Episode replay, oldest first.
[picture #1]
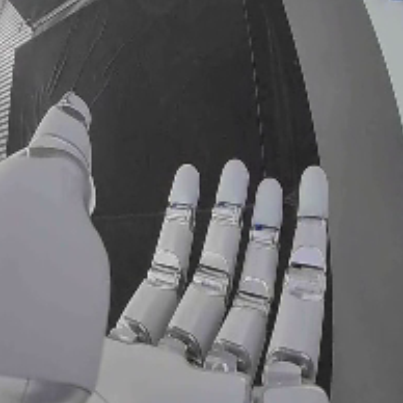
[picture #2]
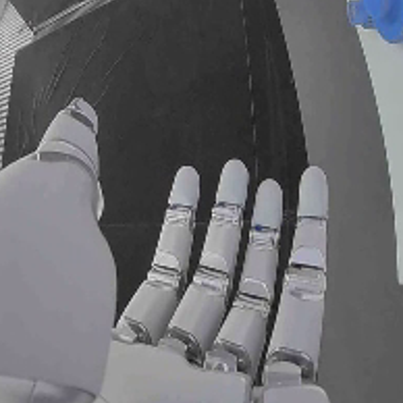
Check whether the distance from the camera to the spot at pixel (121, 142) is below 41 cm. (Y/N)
N.
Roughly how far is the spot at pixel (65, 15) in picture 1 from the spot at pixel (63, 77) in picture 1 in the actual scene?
It comes to 28.4 cm.
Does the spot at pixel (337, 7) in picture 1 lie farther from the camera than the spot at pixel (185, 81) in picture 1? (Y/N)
N.
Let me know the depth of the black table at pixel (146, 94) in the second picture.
That's 88.2 cm.
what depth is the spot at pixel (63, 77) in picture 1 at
I'd estimate 97.3 cm.
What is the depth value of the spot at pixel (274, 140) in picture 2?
The depth is 78.4 cm.
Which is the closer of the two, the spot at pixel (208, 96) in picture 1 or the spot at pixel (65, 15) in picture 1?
The spot at pixel (208, 96) in picture 1 is closest.
